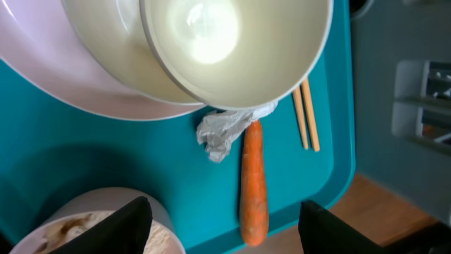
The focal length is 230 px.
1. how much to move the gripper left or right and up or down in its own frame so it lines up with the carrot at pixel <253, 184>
right: 2.5 cm / down: 6.3 cm
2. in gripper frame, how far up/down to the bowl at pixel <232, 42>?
up: 5.4 cm
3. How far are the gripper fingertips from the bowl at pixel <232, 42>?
12.0 cm
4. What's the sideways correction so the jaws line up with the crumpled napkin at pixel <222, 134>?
left: 0.2 cm
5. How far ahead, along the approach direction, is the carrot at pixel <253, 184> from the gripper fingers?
9.0 cm
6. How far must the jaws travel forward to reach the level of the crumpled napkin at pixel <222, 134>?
6.5 cm
